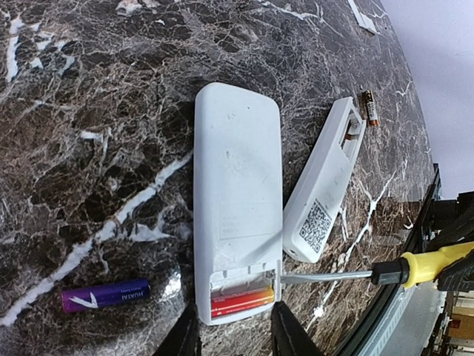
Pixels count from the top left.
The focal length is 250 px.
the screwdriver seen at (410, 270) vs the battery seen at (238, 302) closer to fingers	the battery
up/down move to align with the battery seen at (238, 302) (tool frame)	0.024 m down
